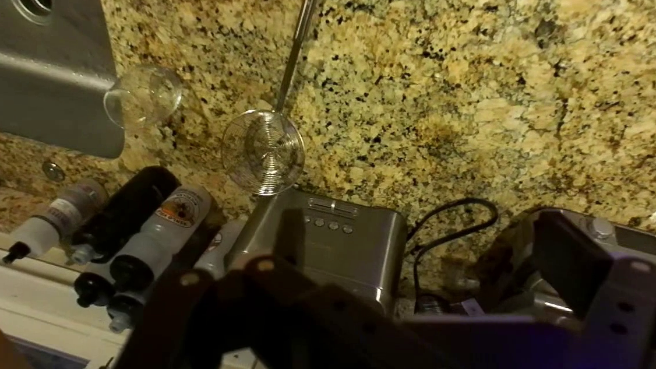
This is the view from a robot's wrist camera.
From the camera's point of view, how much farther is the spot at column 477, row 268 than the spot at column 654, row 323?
around 0.689 m
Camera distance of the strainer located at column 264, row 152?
around 0.744 m
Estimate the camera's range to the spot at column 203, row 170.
around 0.806 m
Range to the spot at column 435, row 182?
around 0.695 m
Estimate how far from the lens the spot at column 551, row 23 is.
around 0.527 m
